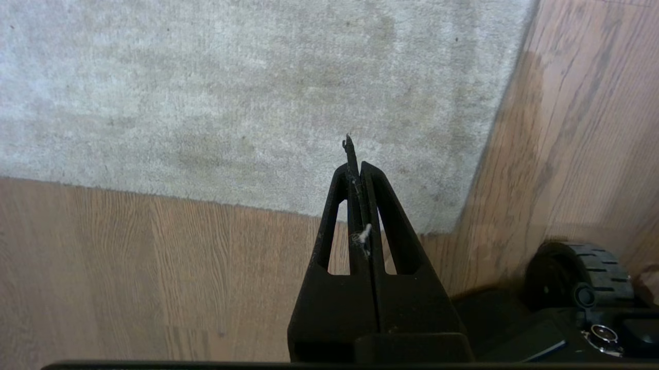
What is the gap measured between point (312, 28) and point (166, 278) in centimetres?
47.8

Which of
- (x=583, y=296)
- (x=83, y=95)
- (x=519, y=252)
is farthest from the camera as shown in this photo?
(x=519, y=252)

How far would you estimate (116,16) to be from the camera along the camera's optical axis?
0.416 meters

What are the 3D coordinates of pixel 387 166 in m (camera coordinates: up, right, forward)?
(0.031, 0.080, 0.474)

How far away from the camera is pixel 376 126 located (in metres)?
0.457

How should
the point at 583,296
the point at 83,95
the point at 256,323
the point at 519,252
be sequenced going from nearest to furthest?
the point at 583,296 < the point at 83,95 < the point at 519,252 < the point at 256,323

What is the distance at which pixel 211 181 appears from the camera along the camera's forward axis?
49.9cm

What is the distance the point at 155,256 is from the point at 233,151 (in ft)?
0.823

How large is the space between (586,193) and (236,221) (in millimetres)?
534

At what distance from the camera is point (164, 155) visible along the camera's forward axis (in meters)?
0.487

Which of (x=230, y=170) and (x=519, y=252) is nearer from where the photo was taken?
(x=230, y=170)

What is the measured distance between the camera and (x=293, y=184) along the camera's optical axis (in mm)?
496

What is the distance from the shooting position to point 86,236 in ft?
1.847

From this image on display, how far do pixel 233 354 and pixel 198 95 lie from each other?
1.606 ft

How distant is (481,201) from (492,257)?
4.15 inches

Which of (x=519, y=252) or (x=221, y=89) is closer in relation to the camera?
(x=221, y=89)

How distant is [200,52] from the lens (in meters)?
0.428

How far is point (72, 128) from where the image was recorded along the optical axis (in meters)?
0.479

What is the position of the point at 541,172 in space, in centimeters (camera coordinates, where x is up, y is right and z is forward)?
(2.4, 30.5, 48.6)

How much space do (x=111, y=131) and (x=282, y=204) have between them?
26.5 cm

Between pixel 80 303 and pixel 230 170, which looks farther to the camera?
pixel 80 303

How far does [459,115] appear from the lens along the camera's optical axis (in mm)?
443

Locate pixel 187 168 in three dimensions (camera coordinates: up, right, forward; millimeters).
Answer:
(30, -211, 493)
